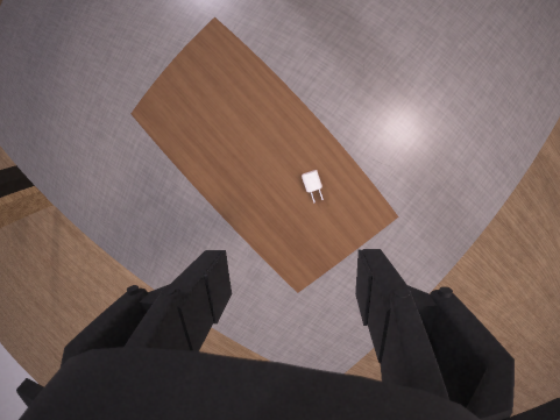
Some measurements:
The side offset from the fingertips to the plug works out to 1 centimeter right.
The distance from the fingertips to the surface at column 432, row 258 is 39 centimeters.
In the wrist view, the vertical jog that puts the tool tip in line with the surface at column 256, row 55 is 20 centimeters up.
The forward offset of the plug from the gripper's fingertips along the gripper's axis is 28 centimeters.
